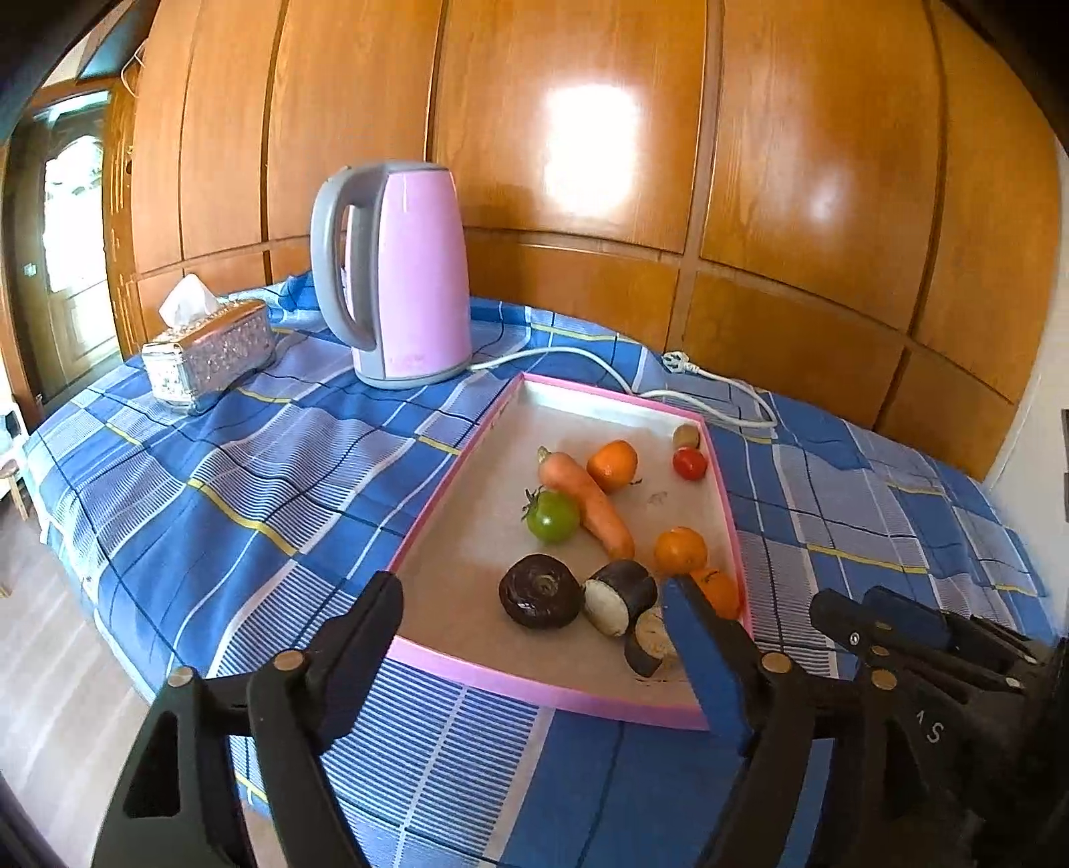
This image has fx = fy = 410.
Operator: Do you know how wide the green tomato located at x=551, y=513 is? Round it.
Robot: Approx. 3 cm
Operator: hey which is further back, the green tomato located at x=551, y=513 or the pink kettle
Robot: The pink kettle
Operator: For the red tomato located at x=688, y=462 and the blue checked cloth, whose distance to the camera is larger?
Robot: The red tomato
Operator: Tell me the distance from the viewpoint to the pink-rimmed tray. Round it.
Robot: Approx. 26 cm
